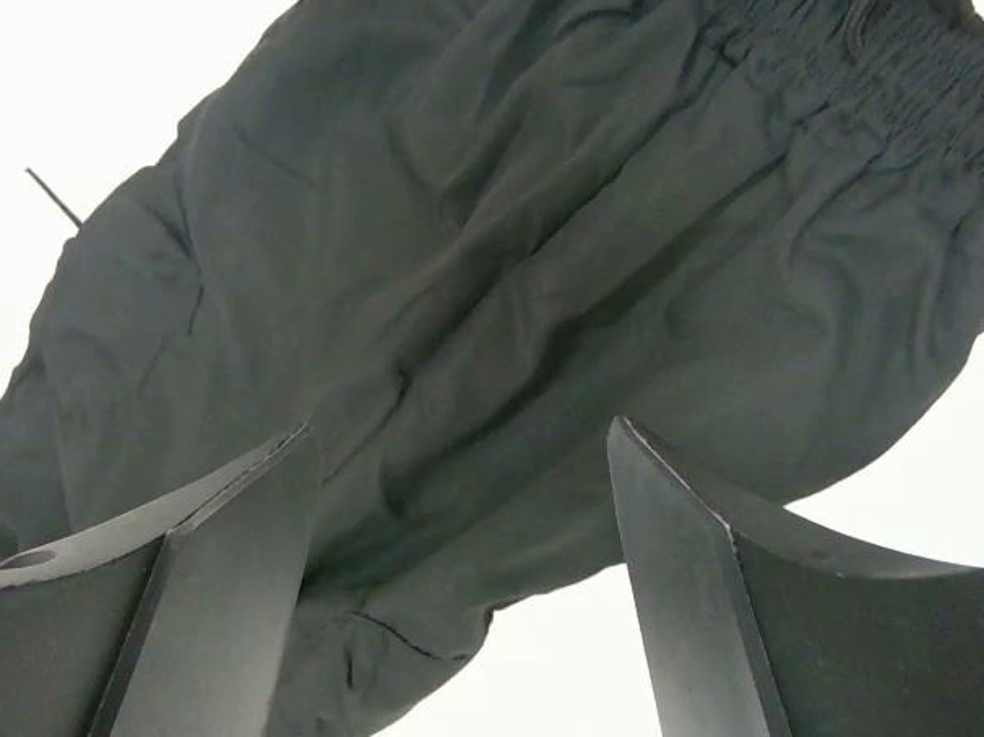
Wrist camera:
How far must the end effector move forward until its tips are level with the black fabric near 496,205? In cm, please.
13.2 centimetres.
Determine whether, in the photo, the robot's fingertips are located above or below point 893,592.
Above.
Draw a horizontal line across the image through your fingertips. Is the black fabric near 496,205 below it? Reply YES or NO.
NO.
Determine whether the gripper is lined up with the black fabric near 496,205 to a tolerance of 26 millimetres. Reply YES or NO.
NO.
